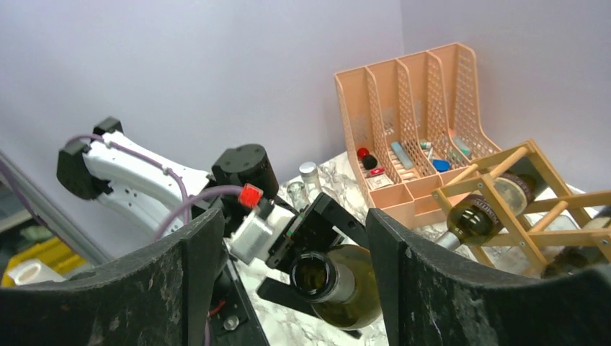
* **TCP lateral offset to the dark bottle at 578,257 (cm; use signs: + is right):** 36
* **the wine bottle at 474,223 left/right of gripper:** right
* **fingertip plane to the wine bottle at 474,223 (cm):** 17
* **the dark bottle at 578,257 approach-axis distance ahead of gripper (cm):** 9
